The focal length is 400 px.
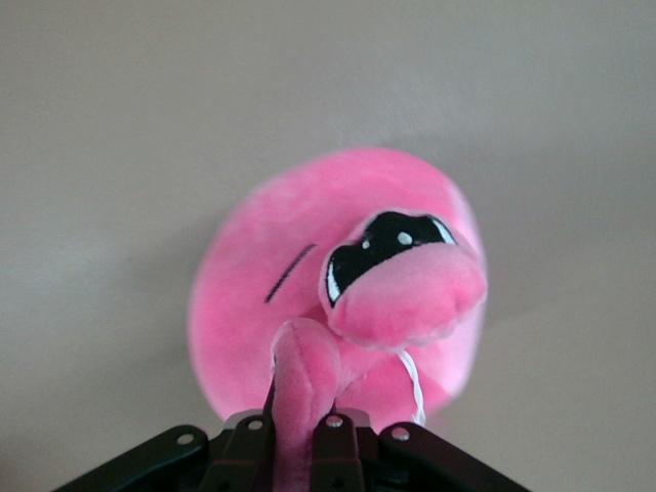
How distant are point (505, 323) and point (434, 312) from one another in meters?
0.198

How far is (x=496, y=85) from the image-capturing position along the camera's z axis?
29.0 centimetres

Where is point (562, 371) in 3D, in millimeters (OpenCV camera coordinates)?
(192, 103, 325)

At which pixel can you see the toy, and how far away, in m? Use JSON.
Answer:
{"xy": [339, 296], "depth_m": 0.155}

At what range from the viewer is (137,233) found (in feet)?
1.022

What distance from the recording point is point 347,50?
288 mm

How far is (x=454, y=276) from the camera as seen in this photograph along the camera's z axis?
6.15 inches

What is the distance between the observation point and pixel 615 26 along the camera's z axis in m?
0.283

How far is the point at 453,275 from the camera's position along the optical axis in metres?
0.156

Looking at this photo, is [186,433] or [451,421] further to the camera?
[451,421]

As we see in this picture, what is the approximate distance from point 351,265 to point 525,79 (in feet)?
0.748

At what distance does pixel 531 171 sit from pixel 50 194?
0.372 meters

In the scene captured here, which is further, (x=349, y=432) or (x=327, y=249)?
(x=327, y=249)

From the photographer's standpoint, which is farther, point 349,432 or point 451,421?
point 451,421

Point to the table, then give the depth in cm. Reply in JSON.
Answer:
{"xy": [122, 122], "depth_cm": 29.8}

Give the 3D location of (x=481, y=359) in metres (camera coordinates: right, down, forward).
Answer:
(0.124, 0.092, 0.324)

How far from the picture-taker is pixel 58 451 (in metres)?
0.343

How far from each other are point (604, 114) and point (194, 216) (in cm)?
32.0

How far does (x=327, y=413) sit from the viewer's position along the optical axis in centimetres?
12.4
